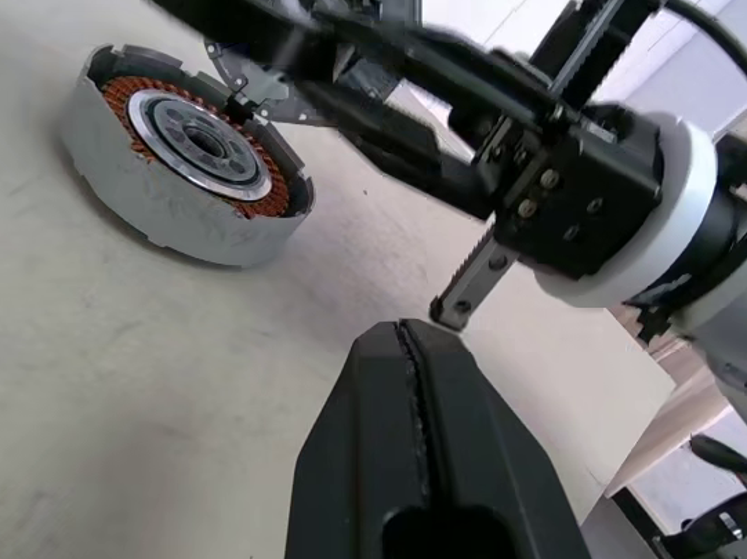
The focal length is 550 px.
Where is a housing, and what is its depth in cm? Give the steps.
Position in the image: (188, 162)
Edges: (78, 77), (284, 241)
Span in the image = √((284 − 78)² + (241 − 77)²) = 263 px
Physical span ≈ 8.2 cm
Distance = focal length × physical span ÷ span in the image = 550 × 8.2 ÷ 263 = 17.1 cm
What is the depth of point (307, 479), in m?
0.064
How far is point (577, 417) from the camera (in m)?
0.323
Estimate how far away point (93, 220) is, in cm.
16.7
